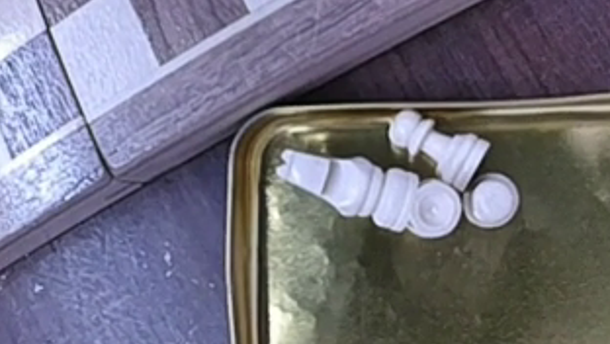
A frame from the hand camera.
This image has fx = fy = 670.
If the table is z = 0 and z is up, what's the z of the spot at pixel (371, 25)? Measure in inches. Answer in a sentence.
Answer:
It's 1.1 inches up.
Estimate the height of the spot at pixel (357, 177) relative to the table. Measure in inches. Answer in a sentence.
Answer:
It's 0.8 inches up.
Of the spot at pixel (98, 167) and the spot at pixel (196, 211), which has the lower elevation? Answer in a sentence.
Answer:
The spot at pixel (196, 211) is lower.
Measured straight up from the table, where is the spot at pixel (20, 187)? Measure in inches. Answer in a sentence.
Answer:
It's 1.0 inches up.
